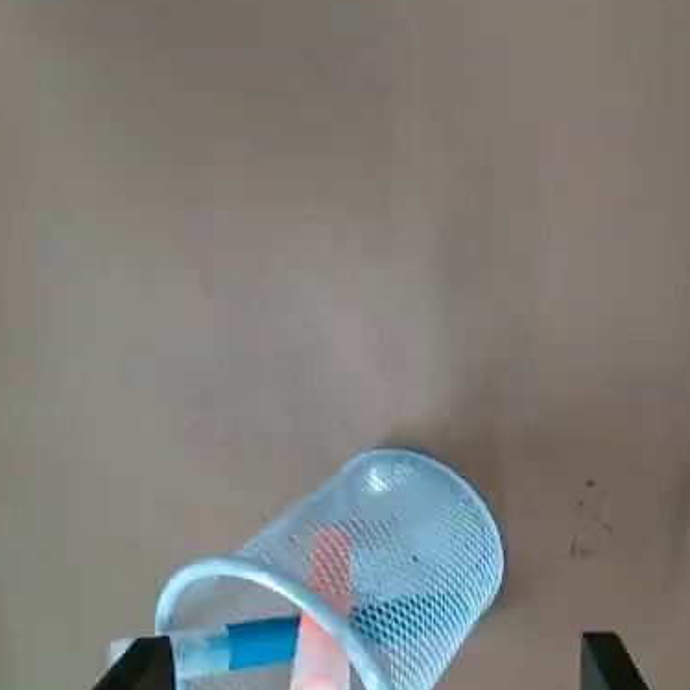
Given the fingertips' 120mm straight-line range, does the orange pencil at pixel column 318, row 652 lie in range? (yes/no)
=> Yes.
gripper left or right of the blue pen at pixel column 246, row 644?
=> right
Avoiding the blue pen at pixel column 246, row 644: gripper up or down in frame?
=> up
